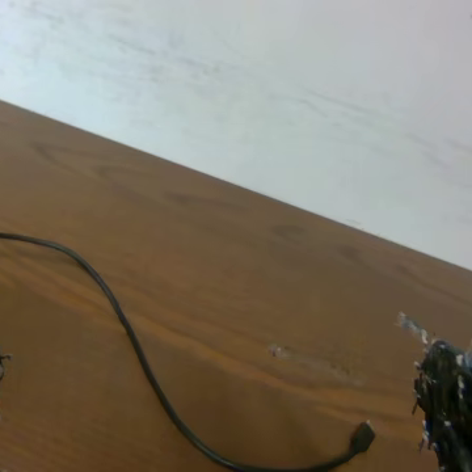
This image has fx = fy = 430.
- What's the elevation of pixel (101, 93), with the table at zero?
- 61 mm.
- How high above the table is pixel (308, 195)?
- 19 mm.
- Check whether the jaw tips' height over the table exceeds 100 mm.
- Yes.
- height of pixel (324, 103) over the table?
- 145 mm.
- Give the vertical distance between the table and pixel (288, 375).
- 0 mm.
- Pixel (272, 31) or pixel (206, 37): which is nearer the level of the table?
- Pixel (206, 37).
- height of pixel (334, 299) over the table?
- 0 mm.
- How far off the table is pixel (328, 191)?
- 34 mm.
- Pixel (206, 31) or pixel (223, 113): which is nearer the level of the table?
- Pixel (223, 113).
